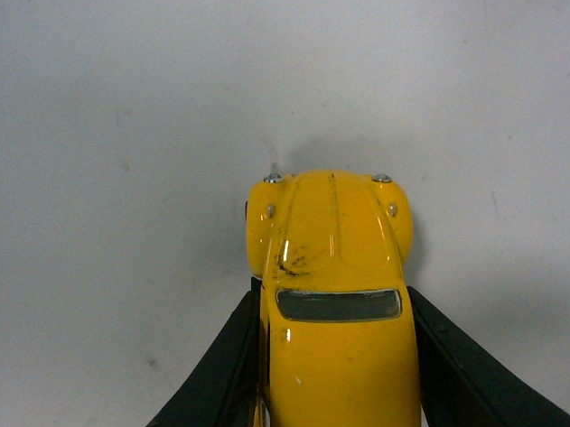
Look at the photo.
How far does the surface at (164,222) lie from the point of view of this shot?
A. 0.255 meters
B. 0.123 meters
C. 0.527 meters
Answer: B
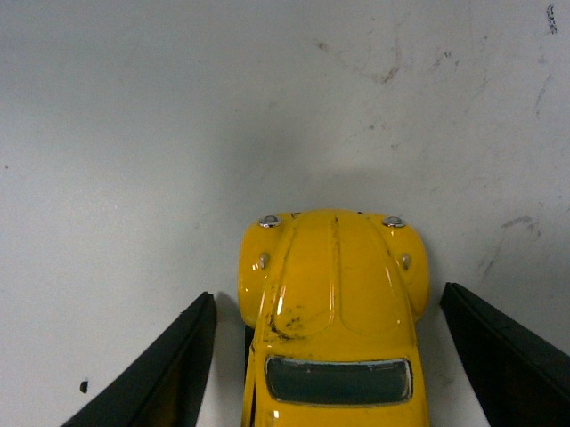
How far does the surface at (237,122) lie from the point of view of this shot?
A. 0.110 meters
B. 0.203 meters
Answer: A
